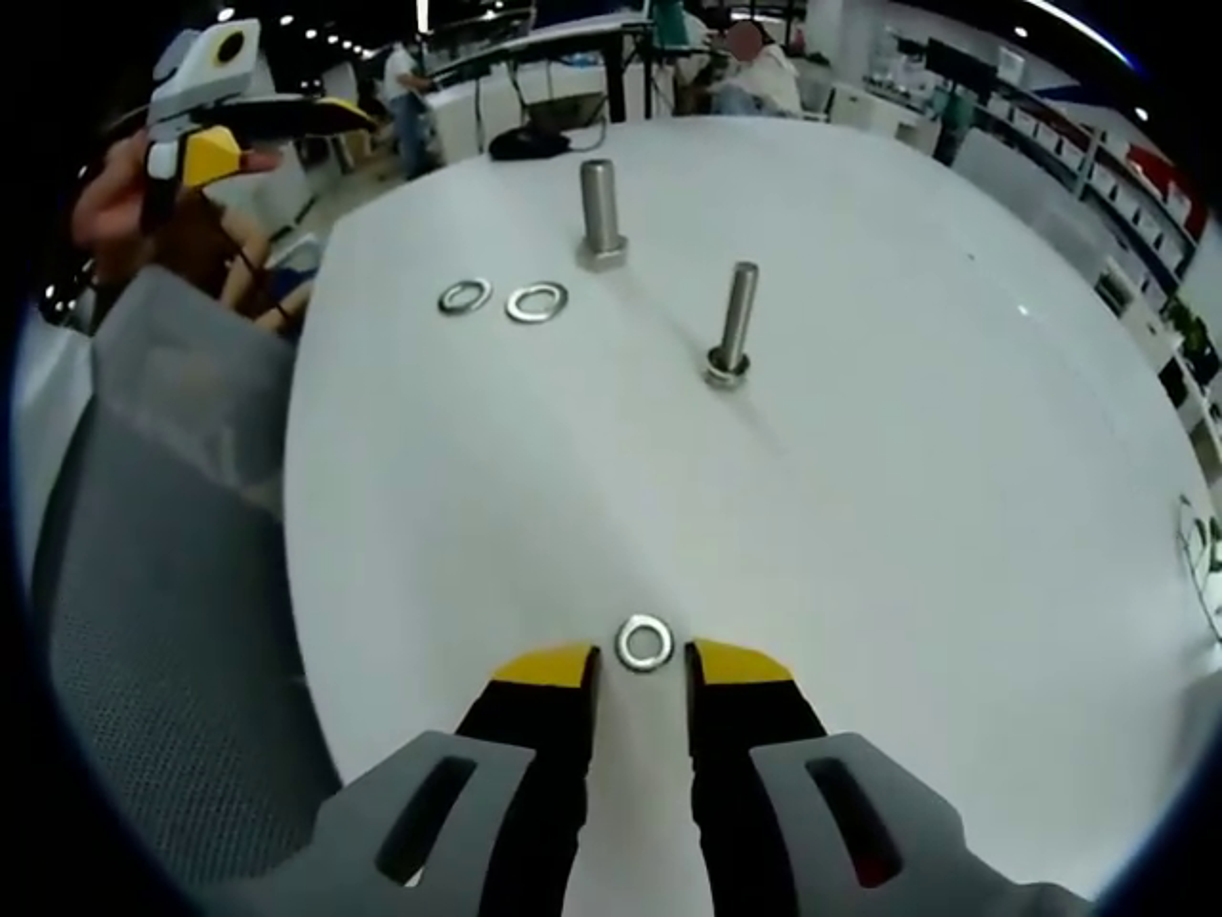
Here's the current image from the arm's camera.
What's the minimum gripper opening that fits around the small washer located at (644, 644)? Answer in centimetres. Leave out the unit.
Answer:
1.9
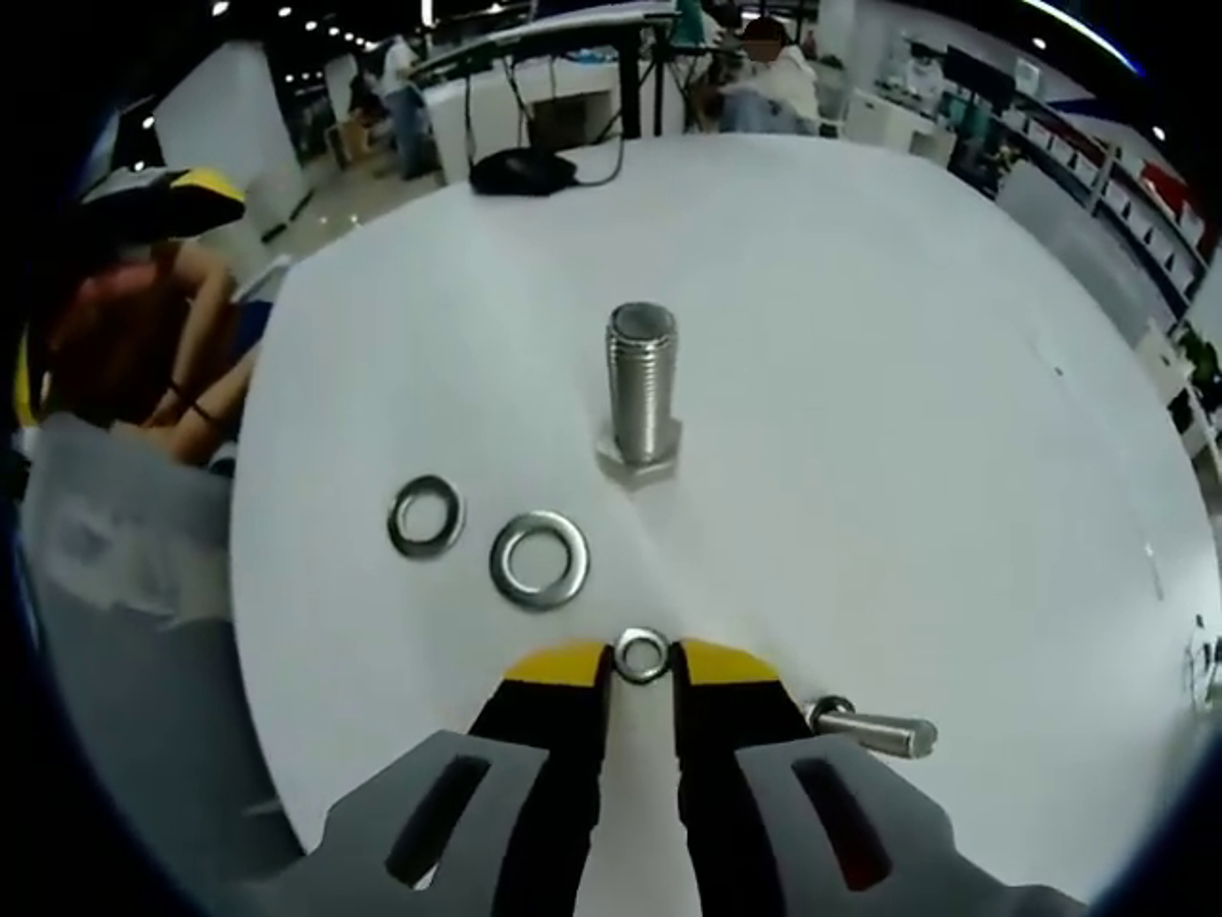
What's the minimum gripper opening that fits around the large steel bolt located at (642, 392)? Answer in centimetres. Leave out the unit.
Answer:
1.8
